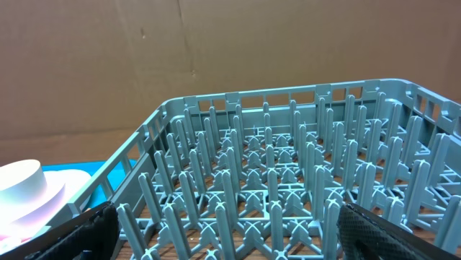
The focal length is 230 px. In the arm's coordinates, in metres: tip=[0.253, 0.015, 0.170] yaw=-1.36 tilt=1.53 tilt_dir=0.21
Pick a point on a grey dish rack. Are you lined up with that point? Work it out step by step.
Grey dish rack: pixel (289, 173)
Spot straight below the gripper: below the picture
Error right in the picture ≈ 0.075 m
Error up in the picture ≈ 0.232 m
Picture right, in the arm's axes = (cos(yaw), sin(yaw)) = (cos(-1.36), sin(-1.36)) = (0.209, -0.978)
Picture up, in the arm's axes = (-sin(yaw), cos(yaw)) = (0.978, 0.209)
Move = error right · picture right + error up · picture up = 0.075 · (0.209, -0.978) + 0.232 · (0.978, 0.209) = (0.243, -0.025) m
Goal = tip + move = (0.253, 0.015) + (0.243, -0.025) = (0.496, -0.010) m
Length of the move = √(0.243² + (-0.025)²) = 0.244 m
Lined up (within 0.02 m)? 0.244 ≥ 0.02, so no
